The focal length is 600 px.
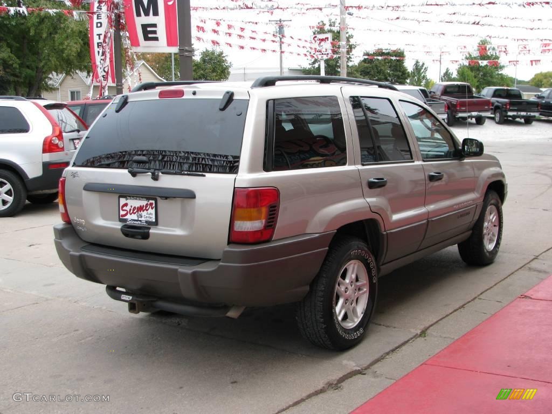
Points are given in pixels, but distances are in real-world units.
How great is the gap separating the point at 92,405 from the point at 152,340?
41.6 inches

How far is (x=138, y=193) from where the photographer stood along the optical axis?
396 centimetres

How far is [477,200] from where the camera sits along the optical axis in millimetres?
6047

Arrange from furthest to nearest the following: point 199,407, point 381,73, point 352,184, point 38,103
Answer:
point 381,73, point 38,103, point 352,184, point 199,407

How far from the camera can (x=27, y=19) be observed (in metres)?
30.3

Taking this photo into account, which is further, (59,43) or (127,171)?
(59,43)

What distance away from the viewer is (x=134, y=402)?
364cm

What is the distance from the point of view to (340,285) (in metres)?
4.23

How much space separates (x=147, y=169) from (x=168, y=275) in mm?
724

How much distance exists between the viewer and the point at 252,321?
16.4 feet

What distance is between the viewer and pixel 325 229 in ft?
13.1

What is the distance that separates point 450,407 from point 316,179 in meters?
1.61

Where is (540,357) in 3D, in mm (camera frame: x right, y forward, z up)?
(1810, 4133, -1028)

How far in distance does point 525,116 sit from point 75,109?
78.1ft

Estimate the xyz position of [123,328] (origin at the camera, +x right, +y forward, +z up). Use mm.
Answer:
(-1247, 4945, -991)

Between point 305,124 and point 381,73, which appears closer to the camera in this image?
point 305,124

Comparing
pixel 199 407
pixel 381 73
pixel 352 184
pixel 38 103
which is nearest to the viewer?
pixel 199 407

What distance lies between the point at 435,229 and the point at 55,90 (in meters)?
41.3

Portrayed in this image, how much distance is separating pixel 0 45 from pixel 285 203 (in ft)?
105

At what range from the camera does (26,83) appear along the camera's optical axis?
3531cm

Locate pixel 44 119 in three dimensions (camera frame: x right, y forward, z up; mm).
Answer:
(-3762, 9812, 1415)

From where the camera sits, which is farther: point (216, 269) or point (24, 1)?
point (24, 1)

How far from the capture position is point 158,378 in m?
3.97
